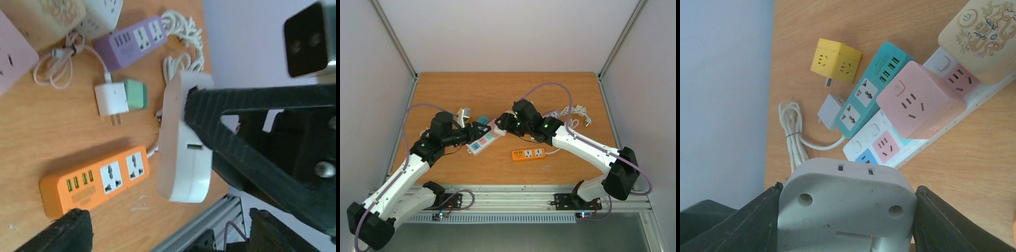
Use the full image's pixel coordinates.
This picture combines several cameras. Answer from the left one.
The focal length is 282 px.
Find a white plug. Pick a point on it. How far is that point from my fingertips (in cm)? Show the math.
Where the fingertips would meet: at (169, 224), depth: about 9.5 cm
White plug: at (182, 139), depth: about 12.5 cm
Ahead = object depth - fingertip depth = 12.5 - 9.5 = 3.0 cm
Right of the fingertips: about 0.6 cm
Down from the fingertips: about -2.8 cm
Straight-line distance = sqrt(ahead^2 + right^2 + down^2) = sqrt(3.0^2 + 0.6^2 + (-2.8)^2) = 4.1 cm
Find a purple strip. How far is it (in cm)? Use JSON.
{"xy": [130, 41], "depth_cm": 42.0}
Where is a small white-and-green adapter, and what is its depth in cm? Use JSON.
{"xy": [118, 96], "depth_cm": 38.9}
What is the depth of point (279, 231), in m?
0.07
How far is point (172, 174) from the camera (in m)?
0.13
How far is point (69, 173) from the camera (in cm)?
30.2
